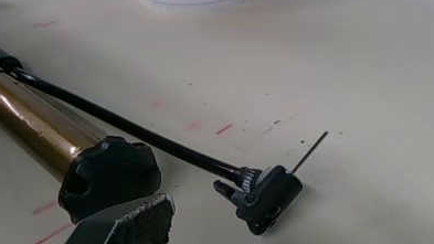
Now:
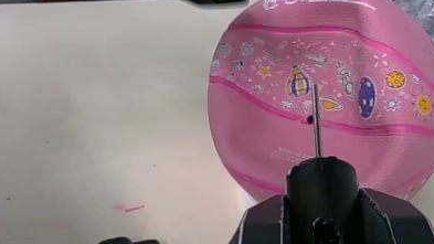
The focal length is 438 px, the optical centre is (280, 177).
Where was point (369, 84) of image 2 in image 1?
out of view
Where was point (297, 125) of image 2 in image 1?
out of view
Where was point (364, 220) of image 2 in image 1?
on the gripper
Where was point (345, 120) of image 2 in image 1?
out of view
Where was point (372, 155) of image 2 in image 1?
out of view
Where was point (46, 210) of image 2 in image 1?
out of view
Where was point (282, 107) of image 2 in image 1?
out of view
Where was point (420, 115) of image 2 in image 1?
out of view
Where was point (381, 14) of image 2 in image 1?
out of view
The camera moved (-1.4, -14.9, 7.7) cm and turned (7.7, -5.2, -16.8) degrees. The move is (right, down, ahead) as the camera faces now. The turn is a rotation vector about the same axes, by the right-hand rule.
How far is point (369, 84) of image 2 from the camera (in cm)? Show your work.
Same point in image 1: out of view, so can't triangulate
Estimated depth ≈ 27.4 cm
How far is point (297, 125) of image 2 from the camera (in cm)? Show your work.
Same point in image 1: out of view, so can't triangulate
Estimated depth ≈ 28.9 cm
